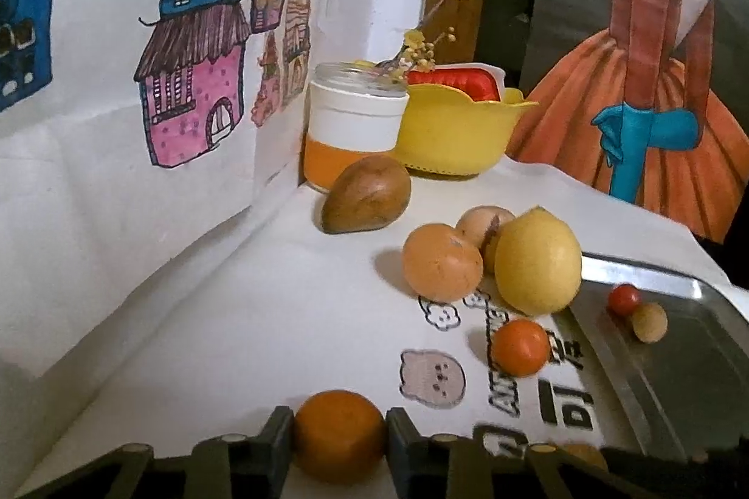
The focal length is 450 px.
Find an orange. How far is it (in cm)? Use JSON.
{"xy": [518, 347], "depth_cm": 20.5}
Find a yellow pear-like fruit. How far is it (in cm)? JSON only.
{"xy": [538, 254], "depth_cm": 23.6}
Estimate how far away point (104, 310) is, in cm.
14.2
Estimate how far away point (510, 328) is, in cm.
20.9
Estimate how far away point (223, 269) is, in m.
0.259
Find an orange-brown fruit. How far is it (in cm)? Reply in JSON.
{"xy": [339, 429], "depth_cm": 14.0}
